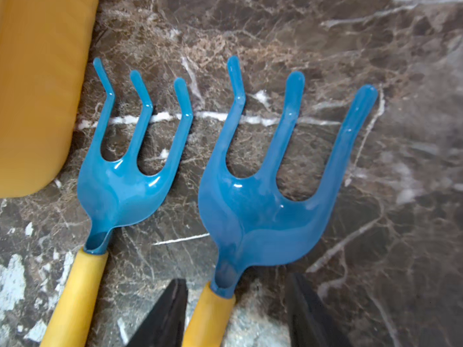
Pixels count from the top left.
(1) tool tip to the wooden handle at <62, 345>, in tool frame
Use meters.
Solution: 0.10 metres to the left, 0.06 metres down, 0.01 metres forward.
